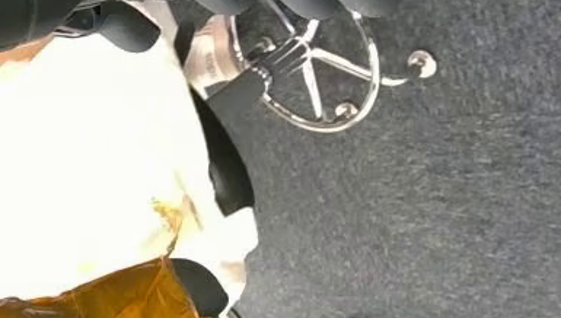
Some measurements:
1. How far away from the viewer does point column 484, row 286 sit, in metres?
1.260 metres
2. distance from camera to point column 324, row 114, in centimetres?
120.5 centimetres
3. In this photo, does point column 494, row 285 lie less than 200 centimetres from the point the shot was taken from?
Yes
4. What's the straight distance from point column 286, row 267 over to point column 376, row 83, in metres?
0.736 metres
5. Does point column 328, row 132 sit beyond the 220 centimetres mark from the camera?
No
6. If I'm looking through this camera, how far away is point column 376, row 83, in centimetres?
109.3 centimetres
